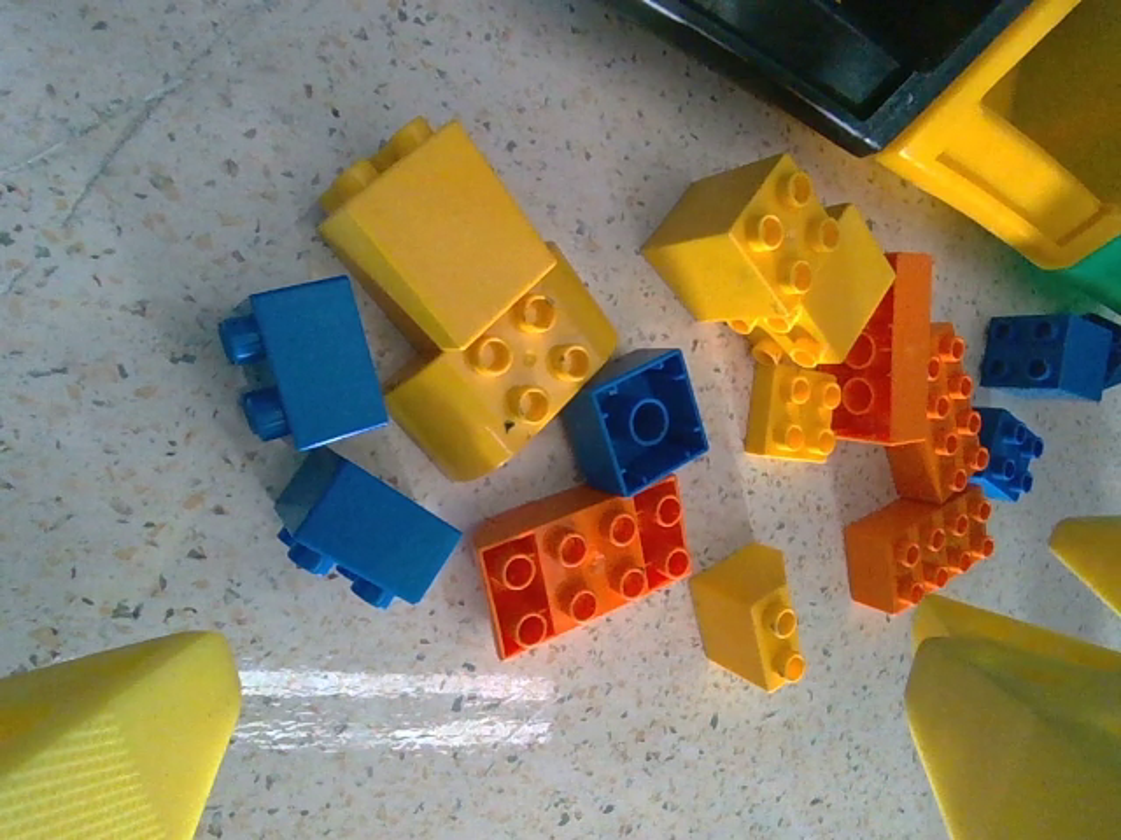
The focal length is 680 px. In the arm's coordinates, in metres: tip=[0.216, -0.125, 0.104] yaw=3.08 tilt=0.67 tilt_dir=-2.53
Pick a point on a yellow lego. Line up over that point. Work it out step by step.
Yellow lego: at (741, 595)
Going straight down, the gripper lands at: (415, 558)
Offset right in the picture ≈ 0.106 m
Offset up in the picture ≈ -0.030 m
Picture right, in the arm's axes = (cos(yaw), sin(yaw)) = (cos(3.08), sin(3.08)) = (-0.998, 0.062)
Picture up, in the arm's axes = (-sin(yaw), cos(yaw)) = (-0.062, -0.998)
Move = offset right × picture right + offset up × picture up = 0.106 × (-0.998, 0.062) + (-0.030) × (-0.062, -0.998) = (-0.104, 0.037) m
Goal = tip + move = (0.216, -0.125) + (-0.104, 0.037) = (0.112, -0.088) m
Length of the move = √((-0.104)² + 0.037²) = 0.110 m
Already lined up (within 0.02 m)? 0.110 ≥ 0.02, so no
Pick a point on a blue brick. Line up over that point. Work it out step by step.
Blue brick: at (344, 517)
Going straight down, the gripper lands at: (415, 558)
Offset right in the picture ≈ -0.015 m
Offset up in the picture ≈ 0.010 m
Picture right, in the arm's axes = (cos(yaw), sin(yaw)) = (cos(3.08), sin(3.08)) = (-0.998, 0.062)
Picture up, in the arm's axes = (-sin(yaw), cos(yaw)) = (-0.062, -0.998)
Move = offset right × picture right + offset up × picture up = -0.015 × (-0.998, 0.062) + 0.010 × (-0.062, -0.998) = (0.014, -0.011) m
Goal = tip + move = (0.216, -0.125) + (0.014, -0.011) = (0.230, -0.136) m
Length of the move = √(0.014² + (-0.011)²) = 0.018 m
Already lined up (within 0.02 m)? 0.018 < 0.02, so yes
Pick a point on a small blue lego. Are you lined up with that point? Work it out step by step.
Small blue lego: at (298, 336)
Going straight down, the gripper lands at: (415, 558)
Offset right in the picture ≈ -0.023 m
Offset up in the picture ≈ 0.047 m
Picture right, in the arm's axes = (cos(yaw), sin(yaw)) = (cos(3.08), sin(3.08)) = (-0.998, 0.062)
Picture up, in the arm's axes = (-sin(yaw), cos(yaw)) = (-0.062, -0.998)
Move = offset right × picture right + offset up × picture up = -0.023 × (-0.998, 0.062) + 0.047 × (-0.062, -0.998) = (0.020, -0.048) m
Goal = tip + move = (0.216, -0.125) + (0.020, -0.048) = (0.236, -0.173) m
Length of the move = √(0.020² + (-0.048)²) = 0.052 m
Lined up (within 0.02 m)? 0.052 ≥ 0.02, so no
